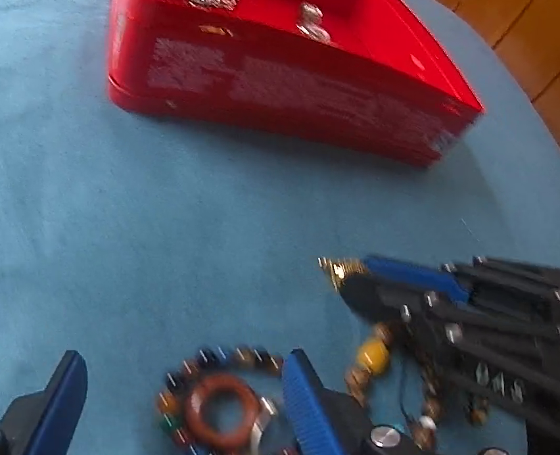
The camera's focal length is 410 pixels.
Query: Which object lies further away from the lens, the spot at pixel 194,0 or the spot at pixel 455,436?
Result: the spot at pixel 194,0
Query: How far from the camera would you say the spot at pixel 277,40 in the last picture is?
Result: around 179 mm
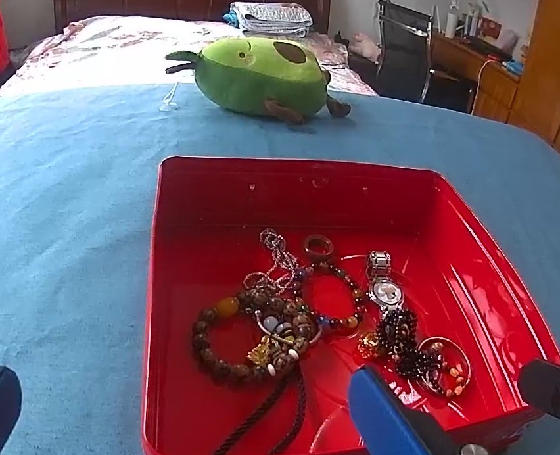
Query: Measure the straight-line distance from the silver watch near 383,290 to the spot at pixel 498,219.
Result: around 241 mm
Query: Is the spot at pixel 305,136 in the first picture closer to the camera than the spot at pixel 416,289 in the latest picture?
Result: yes
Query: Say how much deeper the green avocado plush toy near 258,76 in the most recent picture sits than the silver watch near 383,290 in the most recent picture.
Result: around 184 mm
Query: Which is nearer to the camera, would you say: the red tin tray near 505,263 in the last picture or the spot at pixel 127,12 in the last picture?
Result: the red tin tray near 505,263 in the last picture
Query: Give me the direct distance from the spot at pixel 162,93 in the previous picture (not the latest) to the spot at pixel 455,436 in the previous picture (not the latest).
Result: around 242 mm
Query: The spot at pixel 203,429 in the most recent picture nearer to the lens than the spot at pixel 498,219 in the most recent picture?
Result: yes
